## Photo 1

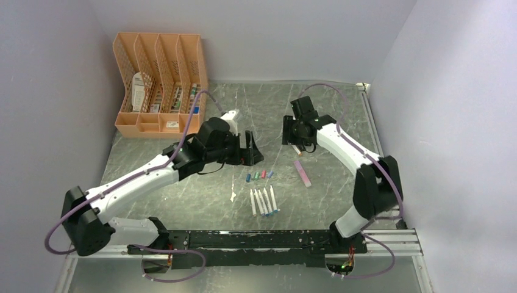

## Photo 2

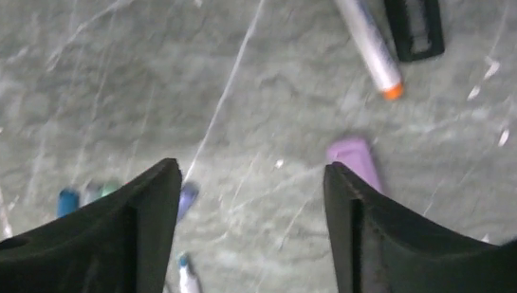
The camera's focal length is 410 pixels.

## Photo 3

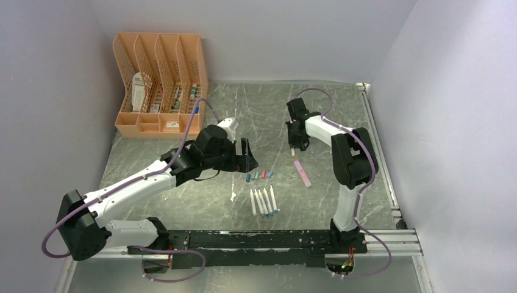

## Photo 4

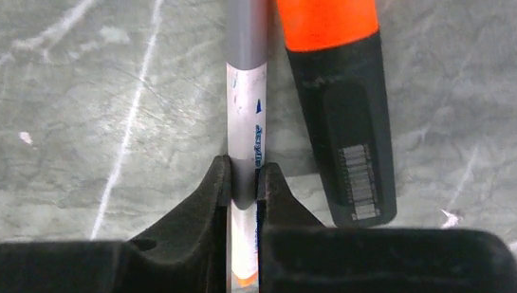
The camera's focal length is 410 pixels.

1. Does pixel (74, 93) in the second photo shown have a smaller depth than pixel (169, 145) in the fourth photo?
No.
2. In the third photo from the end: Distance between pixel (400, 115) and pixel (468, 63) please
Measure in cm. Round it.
About 4 cm.
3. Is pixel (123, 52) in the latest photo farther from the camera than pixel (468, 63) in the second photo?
No.
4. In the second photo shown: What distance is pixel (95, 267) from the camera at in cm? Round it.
About 8 cm.
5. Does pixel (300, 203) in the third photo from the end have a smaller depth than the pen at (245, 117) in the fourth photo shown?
No.
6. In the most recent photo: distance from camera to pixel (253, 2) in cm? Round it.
About 11 cm.
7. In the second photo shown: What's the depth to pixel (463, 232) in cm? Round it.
About 25 cm.
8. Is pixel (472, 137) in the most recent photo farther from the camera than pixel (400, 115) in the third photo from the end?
No.
